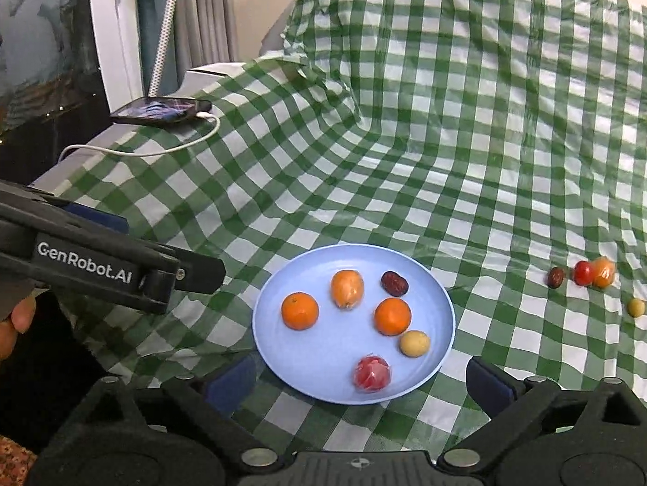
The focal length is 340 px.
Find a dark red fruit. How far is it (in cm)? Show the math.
Location: (393, 283)
Endpoints: (382, 276), (406, 292)
Span in pixels = √((406 - 382)² + (292 - 276)²) = 29 px
True span ≈ 3.2 cm
Depth = focal length × true span / span in pixels = 340 × 3.2 / 29 = 37.5 cm
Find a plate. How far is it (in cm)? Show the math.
Location: (314, 360)
Endpoints: (252, 324), (455, 324)
Span in pixels = 455 - 252 = 203 px
True span ≈ 19.8 cm
Depth = focal length × true span / span in pixels = 340 × 19.8 / 203 = 33.2 cm
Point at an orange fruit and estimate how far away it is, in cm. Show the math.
Location: (299, 310)
Endpoints: (299, 292), (299, 330)
Span in pixels = 330 - 292 = 38 px
True span ≈ 3.8 cm
Depth = focal length × true span / span in pixels = 340 × 3.8 / 38 = 34.0 cm
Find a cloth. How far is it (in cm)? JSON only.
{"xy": [498, 127], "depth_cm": 56.5}
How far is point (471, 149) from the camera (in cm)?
58.6
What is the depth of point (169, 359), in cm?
29.4
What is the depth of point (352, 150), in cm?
61.5
